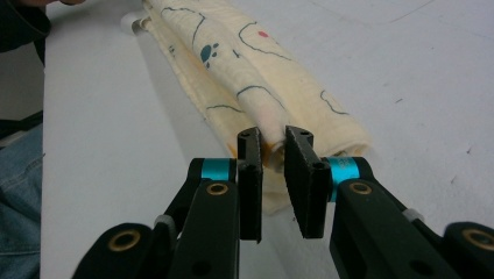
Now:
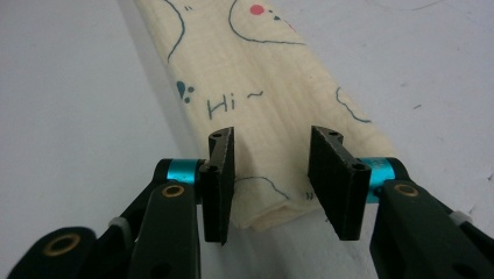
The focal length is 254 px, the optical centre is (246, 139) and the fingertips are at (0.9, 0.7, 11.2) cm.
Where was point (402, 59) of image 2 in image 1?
[383, 64]
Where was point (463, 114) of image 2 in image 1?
[440, 101]
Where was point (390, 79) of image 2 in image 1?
[373, 82]
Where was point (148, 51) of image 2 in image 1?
[169, 91]
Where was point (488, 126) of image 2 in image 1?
[464, 108]
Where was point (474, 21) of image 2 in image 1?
[446, 22]
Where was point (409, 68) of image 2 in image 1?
[390, 70]
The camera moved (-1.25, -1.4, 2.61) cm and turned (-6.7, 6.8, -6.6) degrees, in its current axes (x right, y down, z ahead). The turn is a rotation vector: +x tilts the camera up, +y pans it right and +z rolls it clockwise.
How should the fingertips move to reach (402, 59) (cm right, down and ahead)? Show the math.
Match in image 1: (383, 64)
Lens distortion: small
With the camera's turn undone = (383, 64) rotated by (6.7, -6.8, 6.6) degrees = (360, 50)
Disparity in x = 360 − 402 = -42 px
Pixels from centre = 360 − 246 = 114 px
Depth = (focal length × move right − pixels from centre × move ahead) / disparity = (254 × (-1.25) − 114 × 2.61) / (-42) = (-317.5 − 297.54) / (-42) = -615.04 / (-42) = 14.6 cm
Right of the camera = (x − centre x) × depth / focal length = (402 − 246) × 14.6 / 254 = 9.0 cm
Down from the camera = (y − centre y) × depth / focal length = (59 − 139) × 14.6 / 254 = -4.6 cm
From the fingertips = (right, down, depth) − fingertips = (9.0, -4.6, 14.6) − (0.9, 0.7, 11.2) = (8.1, -5.3, 3.4) cm
Would the fingertips close on that exact spot? no
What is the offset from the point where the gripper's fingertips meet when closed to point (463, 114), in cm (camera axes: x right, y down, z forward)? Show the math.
Match in image 1: (440, 101)
Lens distortion: small
With the camera's turn undone = (440, 101) rotated by (6.7, -6.8, 6.6) degrees = (403, 94)
Disparity in x = 403 − 463 = -60 px
Pixels from centre = 403 − 246 = 157 px
Depth = (focal length × move right − pixels from centre × move ahead) / disparity = (254 × (-1.25) − 157 × 2.61) / (-60) = (-317.5 − 409.77) / (-60) = -727.27 / (-60) = 12.1 cm
Right of the camera = (x − centre x) × depth / focal length = (463 − 246) × 12.1 / 254 = 10.3 cm
Down from the camera = (y − centre y) × depth / focal length = (114 − 139) × 12.1 / 254 = -1.2 cm
From the fingertips = (right, down, depth) − fingertips = (10.3, -1.2, 12.1) − (0.9, 0.7, 11.2) = (9.4, -1.9, 0.9) cm
Would the fingertips close on that exact spot? no
